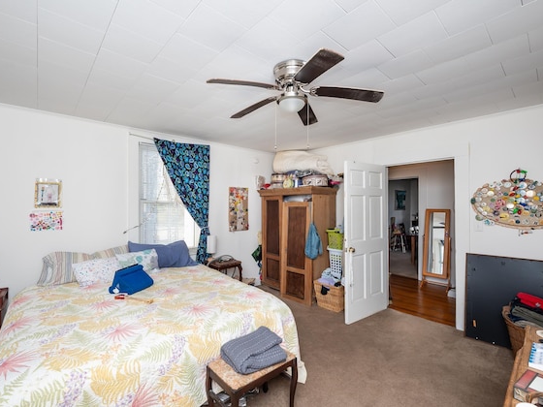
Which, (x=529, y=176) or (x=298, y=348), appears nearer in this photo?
(x=298, y=348)

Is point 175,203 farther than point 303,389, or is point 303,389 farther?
point 175,203

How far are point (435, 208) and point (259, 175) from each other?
3342mm

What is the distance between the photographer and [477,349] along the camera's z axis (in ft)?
9.20

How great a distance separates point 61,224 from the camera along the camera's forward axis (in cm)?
297

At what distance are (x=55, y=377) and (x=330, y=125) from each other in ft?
11.0

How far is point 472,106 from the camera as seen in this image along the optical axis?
2775 millimetres

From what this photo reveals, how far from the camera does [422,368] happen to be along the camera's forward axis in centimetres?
245

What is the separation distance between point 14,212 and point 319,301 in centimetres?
378

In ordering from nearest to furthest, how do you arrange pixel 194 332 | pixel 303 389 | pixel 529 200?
pixel 194 332
pixel 303 389
pixel 529 200

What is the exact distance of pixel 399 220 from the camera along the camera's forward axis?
787 centimetres

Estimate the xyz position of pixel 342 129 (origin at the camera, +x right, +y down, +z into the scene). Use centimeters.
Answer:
(95, -99, 359)

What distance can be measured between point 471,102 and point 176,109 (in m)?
2.97

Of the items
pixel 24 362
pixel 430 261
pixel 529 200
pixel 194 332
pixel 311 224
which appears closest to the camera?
pixel 24 362

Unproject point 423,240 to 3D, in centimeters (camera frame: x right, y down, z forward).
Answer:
(287, 71, 514)

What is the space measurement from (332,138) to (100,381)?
376 cm

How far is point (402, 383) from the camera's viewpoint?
2.24 metres

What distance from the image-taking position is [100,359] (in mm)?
1461

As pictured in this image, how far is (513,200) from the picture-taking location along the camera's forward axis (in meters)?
2.89

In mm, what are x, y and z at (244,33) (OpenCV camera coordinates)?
(-158, -1002, 1578)

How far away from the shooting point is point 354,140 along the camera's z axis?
165 inches

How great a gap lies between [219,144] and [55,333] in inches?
129

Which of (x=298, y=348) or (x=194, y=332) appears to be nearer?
(x=194, y=332)
